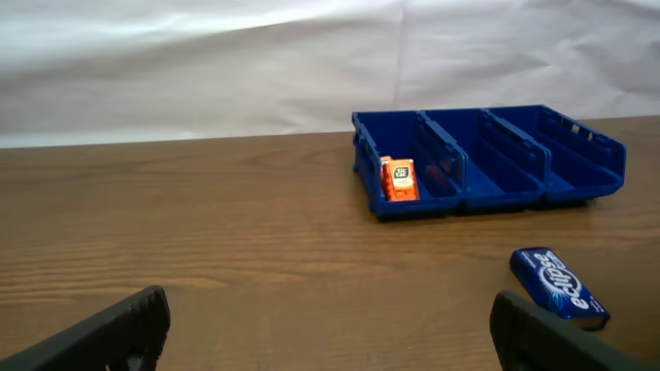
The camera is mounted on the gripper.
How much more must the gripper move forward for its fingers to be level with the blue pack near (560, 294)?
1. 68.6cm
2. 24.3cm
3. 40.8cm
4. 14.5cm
4.
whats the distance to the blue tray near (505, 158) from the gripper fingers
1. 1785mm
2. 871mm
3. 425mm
3.
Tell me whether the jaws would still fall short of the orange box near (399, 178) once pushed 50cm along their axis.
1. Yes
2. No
2.
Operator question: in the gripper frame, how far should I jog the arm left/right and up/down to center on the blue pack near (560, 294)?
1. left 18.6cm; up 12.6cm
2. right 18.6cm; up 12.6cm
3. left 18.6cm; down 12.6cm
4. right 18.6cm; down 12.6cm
4.
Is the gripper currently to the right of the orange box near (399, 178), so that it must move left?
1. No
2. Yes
1.
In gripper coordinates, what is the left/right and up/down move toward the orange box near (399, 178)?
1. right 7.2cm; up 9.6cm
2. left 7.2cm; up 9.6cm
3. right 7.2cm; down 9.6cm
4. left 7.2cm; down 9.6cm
3.
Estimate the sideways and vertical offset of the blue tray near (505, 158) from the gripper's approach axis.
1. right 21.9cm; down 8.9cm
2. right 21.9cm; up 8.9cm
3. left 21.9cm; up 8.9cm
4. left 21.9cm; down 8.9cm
1.
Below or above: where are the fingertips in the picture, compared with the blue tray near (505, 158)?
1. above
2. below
2.
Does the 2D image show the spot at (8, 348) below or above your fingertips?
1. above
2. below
2.
